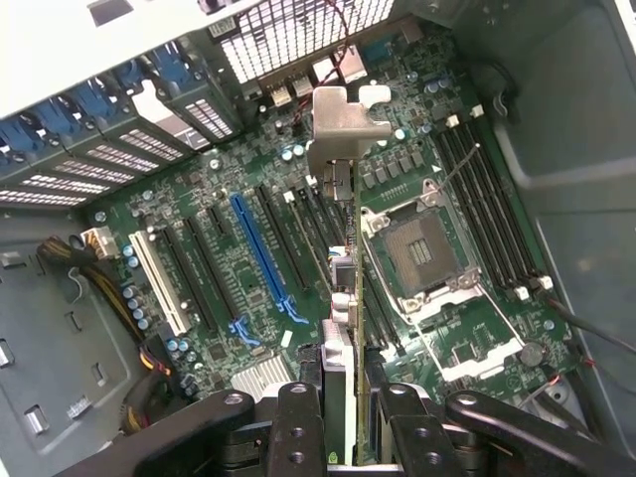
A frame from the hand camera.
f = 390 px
**Question:** Is there a CPU socket in view? Write 1 for yes and 0 for no.
**Answer:** 1

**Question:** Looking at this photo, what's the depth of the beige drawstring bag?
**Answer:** Not in the image.

